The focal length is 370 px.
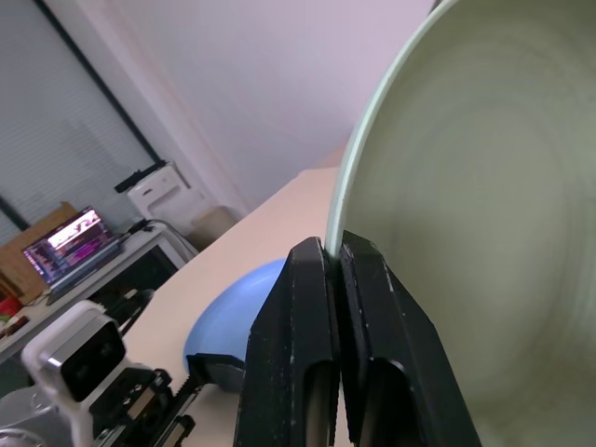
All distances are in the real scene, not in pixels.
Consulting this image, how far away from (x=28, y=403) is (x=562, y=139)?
38.0 cm

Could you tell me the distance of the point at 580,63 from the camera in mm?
133

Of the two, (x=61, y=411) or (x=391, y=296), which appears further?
(x=61, y=411)

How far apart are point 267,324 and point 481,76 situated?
0.351 ft

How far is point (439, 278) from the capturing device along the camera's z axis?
0.122 meters

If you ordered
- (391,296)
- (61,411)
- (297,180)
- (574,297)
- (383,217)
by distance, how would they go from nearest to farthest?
(391,296)
(383,217)
(574,297)
(61,411)
(297,180)

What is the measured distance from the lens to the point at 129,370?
24.0 cm

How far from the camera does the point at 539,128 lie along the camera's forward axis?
0.140 metres

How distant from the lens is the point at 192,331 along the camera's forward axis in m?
0.462

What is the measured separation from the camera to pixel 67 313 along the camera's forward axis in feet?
0.734

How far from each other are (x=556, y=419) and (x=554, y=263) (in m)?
0.060

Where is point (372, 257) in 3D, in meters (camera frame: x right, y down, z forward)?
(0.016, 0.007, 0.076)

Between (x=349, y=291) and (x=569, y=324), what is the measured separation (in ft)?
0.435

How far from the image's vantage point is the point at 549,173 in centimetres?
14.5

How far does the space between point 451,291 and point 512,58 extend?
0.266ft

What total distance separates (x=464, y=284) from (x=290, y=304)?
0.086 m

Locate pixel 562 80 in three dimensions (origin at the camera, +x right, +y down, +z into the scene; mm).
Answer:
(99, -53, 134)

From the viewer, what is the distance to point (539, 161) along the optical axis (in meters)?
0.142

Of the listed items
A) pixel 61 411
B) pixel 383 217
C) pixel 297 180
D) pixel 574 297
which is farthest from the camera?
pixel 297 180

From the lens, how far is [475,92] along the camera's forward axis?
0.395 feet

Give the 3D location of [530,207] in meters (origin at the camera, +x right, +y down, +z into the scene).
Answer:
(0.093, -0.007, 0.143)

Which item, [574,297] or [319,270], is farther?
[574,297]

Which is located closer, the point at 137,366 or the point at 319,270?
the point at 319,270
